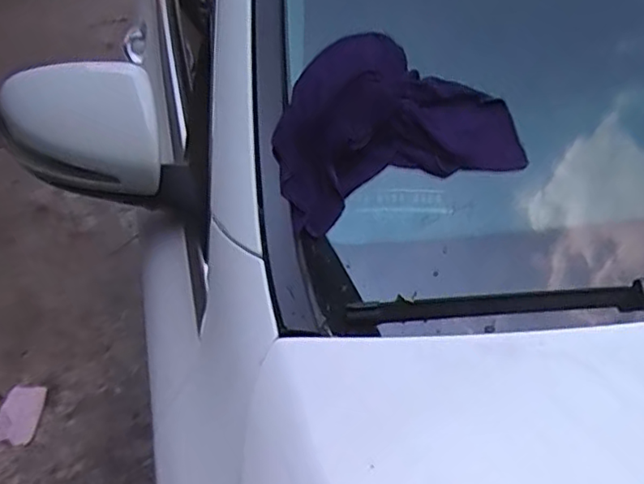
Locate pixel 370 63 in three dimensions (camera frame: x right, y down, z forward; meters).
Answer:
(0.049, -0.181, 0.627)

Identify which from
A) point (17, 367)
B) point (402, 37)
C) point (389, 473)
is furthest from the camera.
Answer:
point (17, 367)

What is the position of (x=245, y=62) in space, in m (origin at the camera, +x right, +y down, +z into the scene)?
(-0.084, -0.197, 0.676)

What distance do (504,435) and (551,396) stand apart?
0.155ft

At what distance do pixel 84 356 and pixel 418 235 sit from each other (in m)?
1.571

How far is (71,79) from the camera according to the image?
739 mm

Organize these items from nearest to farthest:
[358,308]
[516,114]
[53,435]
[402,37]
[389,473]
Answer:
[389,473] → [358,308] → [402,37] → [516,114] → [53,435]

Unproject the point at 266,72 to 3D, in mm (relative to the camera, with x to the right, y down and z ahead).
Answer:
(-60, -183, 667)

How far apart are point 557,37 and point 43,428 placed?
1658 mm

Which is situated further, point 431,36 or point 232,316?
point 431,36

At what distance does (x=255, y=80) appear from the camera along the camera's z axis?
66.4 centimetres

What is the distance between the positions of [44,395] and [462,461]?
1.665 metres

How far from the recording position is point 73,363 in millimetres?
1869

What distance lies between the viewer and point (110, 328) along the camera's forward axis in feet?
6.571

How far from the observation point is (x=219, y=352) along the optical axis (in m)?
0.576

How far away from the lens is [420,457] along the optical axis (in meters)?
0.427

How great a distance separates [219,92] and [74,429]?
1.373 meters

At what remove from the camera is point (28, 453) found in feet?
5.513

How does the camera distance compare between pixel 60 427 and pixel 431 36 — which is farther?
pixel 60 427

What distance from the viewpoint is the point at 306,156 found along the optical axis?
614mm

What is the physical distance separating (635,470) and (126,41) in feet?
4.082

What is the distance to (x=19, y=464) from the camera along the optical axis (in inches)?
65.05

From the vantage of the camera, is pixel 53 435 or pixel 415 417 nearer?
pixel 415 417
